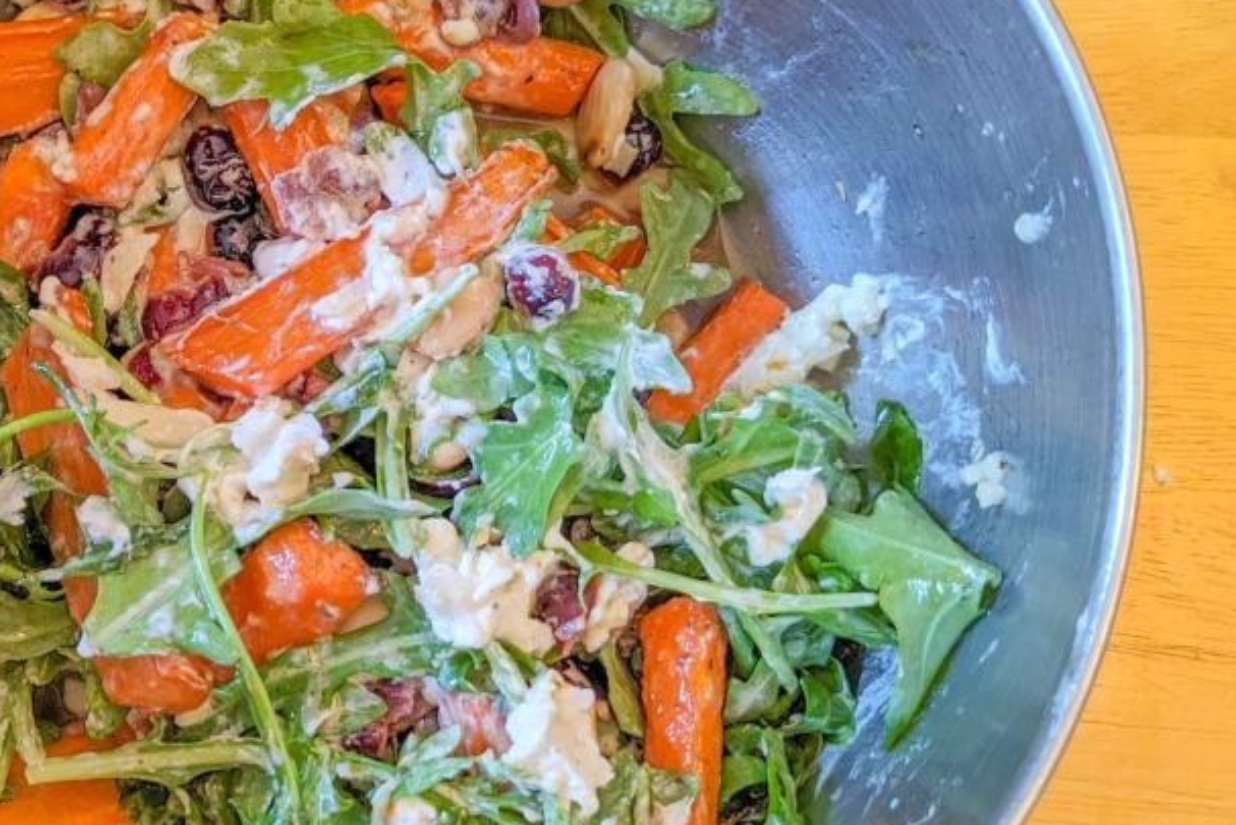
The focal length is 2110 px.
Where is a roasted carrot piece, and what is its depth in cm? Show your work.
Pixel: (292, 298)
Edges: (186, 371), (552, 168)
Span in pixels = sqrt((552 - 186)^2 + (371 - 168)^2) = 419 px
True span ≈ 6.6 cm
Distance from the camera = focal length * true span / span in pixels = 2110 * 6.6 / 419 = 33.2 cm
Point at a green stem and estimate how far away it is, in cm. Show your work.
Pixel: (717, 591)
Edges: (575, 551), (872, 603)
Span in pixels = sqrt((872 - 575)^2 + (603 - 551)^2) = 302 px
True span ≈ 4.6 cm
Distance from the camera = focal length * true span / span in pixels = 2110 * 4.6 / 302 = 32.1 cm
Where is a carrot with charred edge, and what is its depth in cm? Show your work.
Pixel: (68, 534)
Edges: (15, 343), (165, 709)
Span in pixels = sqrt((165 - 15)^2 + (709 - 343)^2) = 396 px
True span ≈ 6.1 cm
Distance from the camera = focal length * true span / span in pixels = 2110 * 6.1 / 396 = 32.5 cm
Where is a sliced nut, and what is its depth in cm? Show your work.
Pixel: (605, 115)
Edges: (591, 168), (620, 58)
Span in pixels = sqrt((620 - 591)^2 + (168 - 58)^2) = 114 px
True span ≈ 1.9 cm
Distance from the camera = focal length * true span / span in pixels = 2110 * 1.9 / 114 = 35.2 cm
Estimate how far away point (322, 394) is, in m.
0.33
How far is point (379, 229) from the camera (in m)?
0.33
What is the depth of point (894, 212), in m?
0.34
